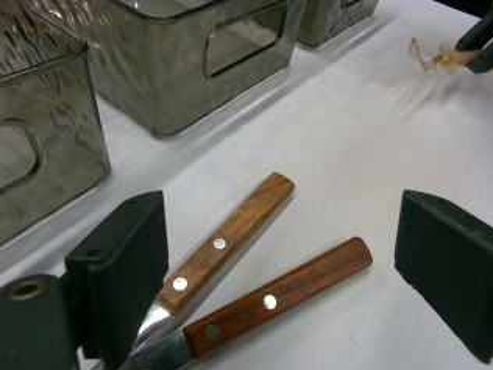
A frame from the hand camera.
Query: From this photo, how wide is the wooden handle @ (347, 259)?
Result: Roughly 1.4 cm.
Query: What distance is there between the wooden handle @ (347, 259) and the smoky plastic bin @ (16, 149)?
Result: Roughly 18.9 cm.
